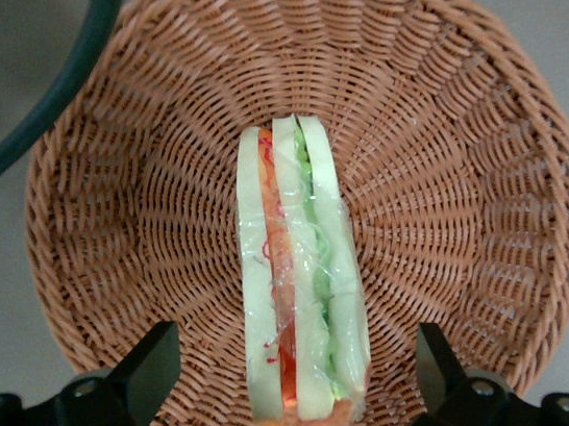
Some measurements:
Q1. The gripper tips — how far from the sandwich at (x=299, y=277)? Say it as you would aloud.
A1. two centimetres

